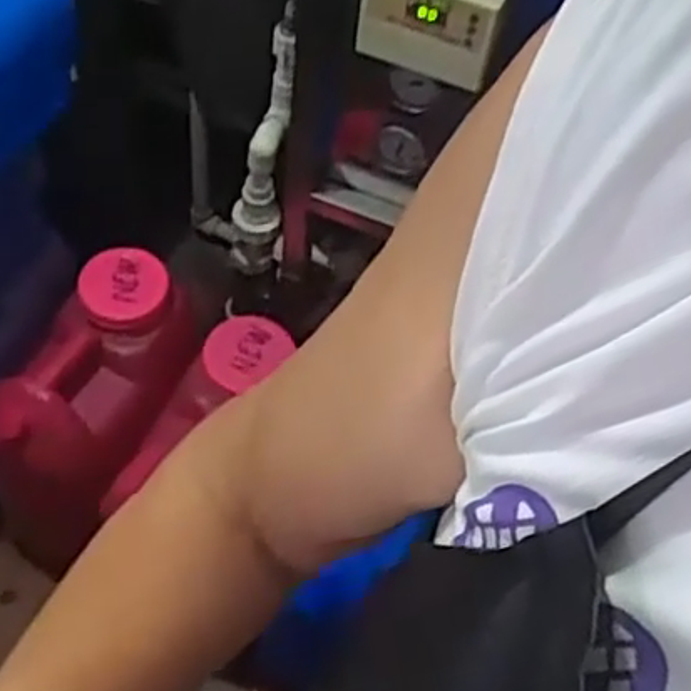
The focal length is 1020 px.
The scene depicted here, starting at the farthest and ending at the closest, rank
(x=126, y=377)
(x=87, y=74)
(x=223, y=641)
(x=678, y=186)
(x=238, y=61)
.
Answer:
(x=238, y=61), (x=87, y=74), (x=126, y=377), (x=223, y=641), (x=678, y=186)

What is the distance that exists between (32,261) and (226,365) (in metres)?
0.340

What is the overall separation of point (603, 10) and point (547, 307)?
0.243 feet

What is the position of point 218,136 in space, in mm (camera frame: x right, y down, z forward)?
(-231, -379, 1834)

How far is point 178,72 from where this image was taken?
5.561 feet

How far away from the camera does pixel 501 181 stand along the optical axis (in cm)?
26.7

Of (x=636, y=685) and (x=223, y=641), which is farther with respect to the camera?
(x=223, y=641)

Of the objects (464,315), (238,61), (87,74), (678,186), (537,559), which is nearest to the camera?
(678,186)

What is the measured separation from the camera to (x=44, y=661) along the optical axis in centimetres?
45.4

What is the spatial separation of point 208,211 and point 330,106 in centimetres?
69.0

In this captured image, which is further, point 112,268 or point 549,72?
point 112,268

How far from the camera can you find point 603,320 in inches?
9.95

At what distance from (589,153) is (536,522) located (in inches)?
3.80

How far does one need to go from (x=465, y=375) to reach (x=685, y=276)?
7.3 cm

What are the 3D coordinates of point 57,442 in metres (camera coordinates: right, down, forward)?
(-0.375, 0.126, 1.326)

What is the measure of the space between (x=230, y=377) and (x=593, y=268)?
1067 mm

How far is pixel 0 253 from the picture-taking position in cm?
133.1

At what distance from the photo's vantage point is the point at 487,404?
285 mm

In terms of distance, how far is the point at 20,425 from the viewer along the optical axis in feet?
4.280

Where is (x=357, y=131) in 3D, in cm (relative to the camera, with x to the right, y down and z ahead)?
(1.5, -27.7, 131.0)

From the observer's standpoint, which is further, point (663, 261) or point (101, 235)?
point (101, 235)

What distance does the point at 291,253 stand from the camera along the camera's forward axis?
53.16 inches

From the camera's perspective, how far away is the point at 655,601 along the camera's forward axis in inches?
9.63
